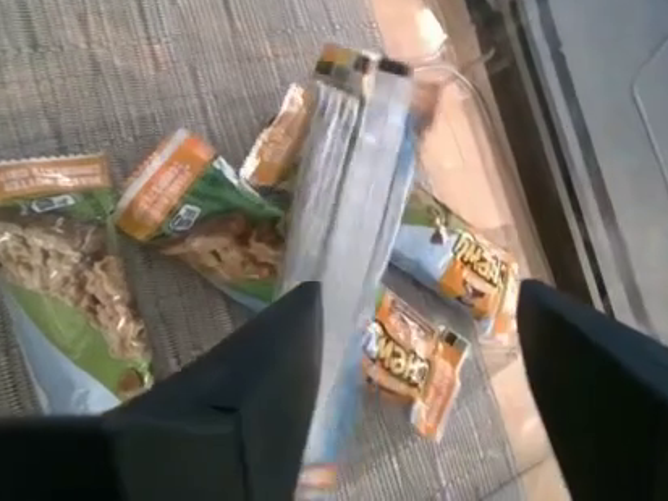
[INFO] gap fingertips the pale silver-blue bar near (355, 210) (centimeters): 5.8
